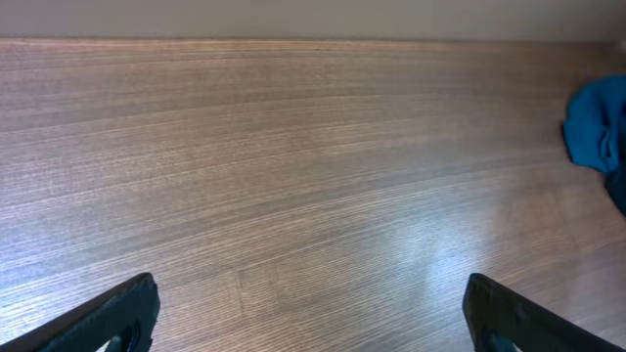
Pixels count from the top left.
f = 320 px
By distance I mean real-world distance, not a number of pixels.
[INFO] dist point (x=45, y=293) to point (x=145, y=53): 26 cm
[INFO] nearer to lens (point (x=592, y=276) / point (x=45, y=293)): Point (x=45, y=293)
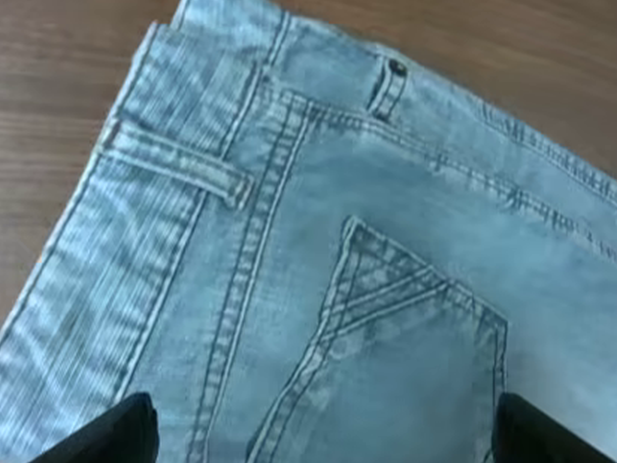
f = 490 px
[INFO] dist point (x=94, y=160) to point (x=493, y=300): 19 cm
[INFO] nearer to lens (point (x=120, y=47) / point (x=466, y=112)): Point (x=120, y=47)
